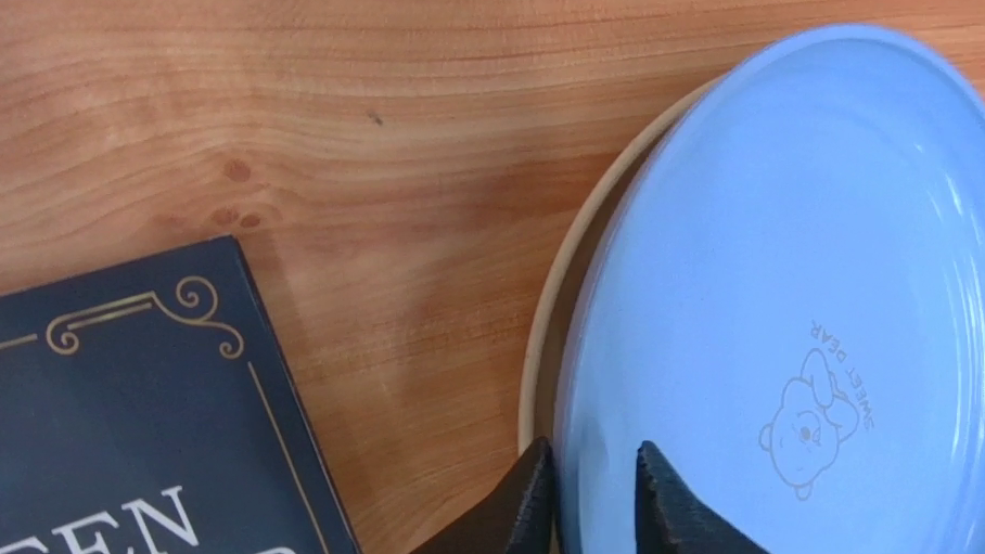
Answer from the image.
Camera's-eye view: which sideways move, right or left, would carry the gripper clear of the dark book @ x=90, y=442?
right
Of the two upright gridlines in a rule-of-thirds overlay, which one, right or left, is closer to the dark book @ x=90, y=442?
left
